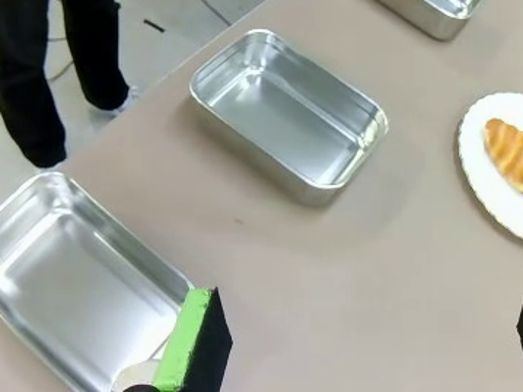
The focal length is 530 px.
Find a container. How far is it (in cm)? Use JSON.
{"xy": [296, 121], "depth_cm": 57.1}
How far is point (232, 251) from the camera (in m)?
0.477
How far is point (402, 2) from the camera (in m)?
0.693
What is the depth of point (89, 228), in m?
0.440
